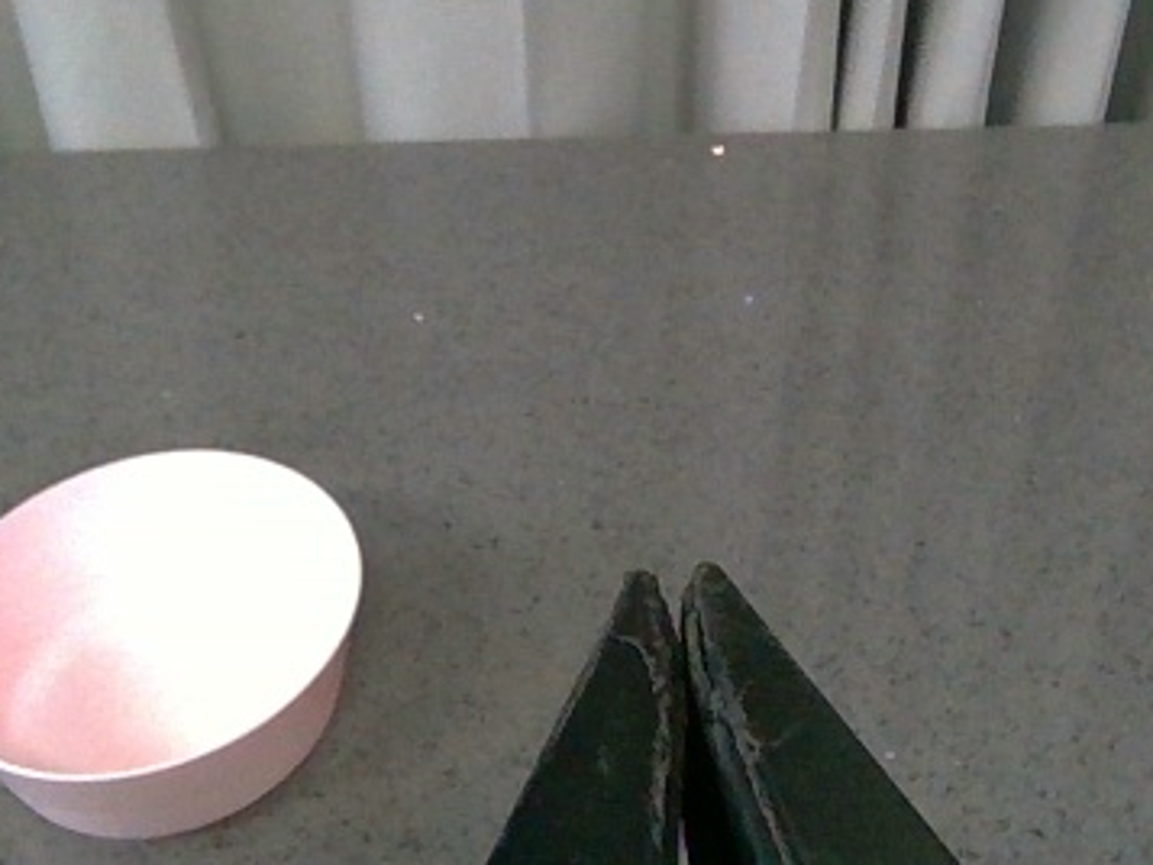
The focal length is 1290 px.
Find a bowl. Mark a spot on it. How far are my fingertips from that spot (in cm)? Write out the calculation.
Where the fingertips would meet: pixel (673, 604), depth ~ 10.0 cm
Bowl: pixel (137, 640), depth ~ 40.4 cm
Forward = object depth - fingertip depth = 40.4 - 10.0 = 30.4 cm
Right of the fingertips ~ -14.5 cm
Down from the fingertips ~ 8.0 cm
Total distance = sqrt(forward**2 + right**2 + down**2) = sqrt(30.4**2 + (-14.5)**2 + 8.0**2) = 34.6 cm
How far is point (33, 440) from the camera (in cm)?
49.5
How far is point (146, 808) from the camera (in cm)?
33.3
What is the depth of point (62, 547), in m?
0.41
